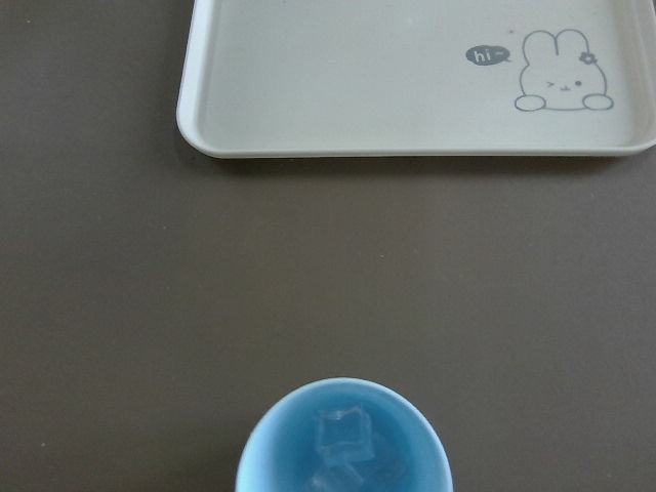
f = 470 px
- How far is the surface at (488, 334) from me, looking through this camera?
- ~261 millimetres
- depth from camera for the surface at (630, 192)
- ~280 millimetres
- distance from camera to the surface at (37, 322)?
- ~286 millimetres
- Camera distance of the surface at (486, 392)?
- ~252 millimetres
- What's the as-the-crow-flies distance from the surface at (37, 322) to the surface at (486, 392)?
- ~264 millimetres
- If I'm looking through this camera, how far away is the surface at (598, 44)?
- ~312 millimetres
